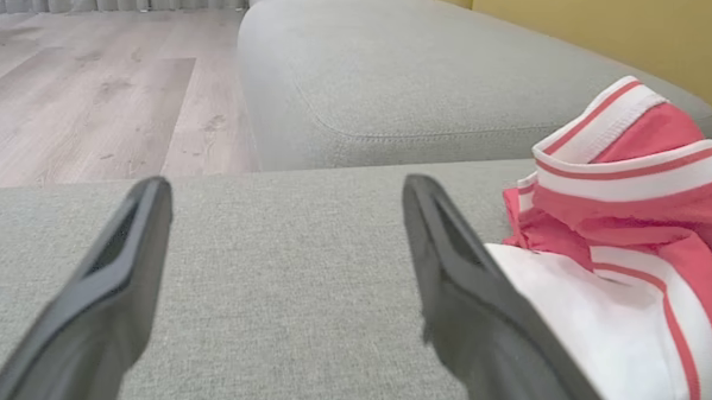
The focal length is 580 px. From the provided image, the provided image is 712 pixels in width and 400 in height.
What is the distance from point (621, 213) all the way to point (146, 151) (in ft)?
4.425

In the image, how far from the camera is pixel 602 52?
112.5 cm

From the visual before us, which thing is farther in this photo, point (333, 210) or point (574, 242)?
point (333, 210)

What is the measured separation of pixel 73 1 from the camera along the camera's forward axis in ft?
11.109

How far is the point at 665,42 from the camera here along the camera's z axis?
3.151ft

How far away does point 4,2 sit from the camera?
3.297 m

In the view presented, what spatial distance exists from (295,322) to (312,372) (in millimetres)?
33

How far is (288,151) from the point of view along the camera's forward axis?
30.97 inches

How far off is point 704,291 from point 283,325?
0.575 ft

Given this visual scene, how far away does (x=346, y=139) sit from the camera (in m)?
0.680

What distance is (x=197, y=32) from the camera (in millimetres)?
2880

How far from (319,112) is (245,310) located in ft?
1.551

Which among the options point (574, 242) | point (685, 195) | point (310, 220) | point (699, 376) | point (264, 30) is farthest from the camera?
point (264, 30)

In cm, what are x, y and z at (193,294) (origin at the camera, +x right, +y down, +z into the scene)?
(-8.7, 5.1, 30.5)

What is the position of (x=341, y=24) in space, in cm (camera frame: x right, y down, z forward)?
(-2.8, -34.3, 111.4)

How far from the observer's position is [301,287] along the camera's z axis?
31.6 centimetres

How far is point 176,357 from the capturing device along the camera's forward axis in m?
0.263

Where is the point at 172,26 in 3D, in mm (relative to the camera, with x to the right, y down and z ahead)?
(-989, -939, 2989)

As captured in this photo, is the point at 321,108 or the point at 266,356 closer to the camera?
the point at 266,356

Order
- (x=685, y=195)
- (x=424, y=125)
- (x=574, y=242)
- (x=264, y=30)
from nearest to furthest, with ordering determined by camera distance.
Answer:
(x=685, y=195)
(x=574, y=242)
(x=424, y=125)
(x=264, y=30)

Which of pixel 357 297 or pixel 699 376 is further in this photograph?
pixel 357 297

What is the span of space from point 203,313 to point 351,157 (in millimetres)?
404

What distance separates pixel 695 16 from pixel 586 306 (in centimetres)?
81.7
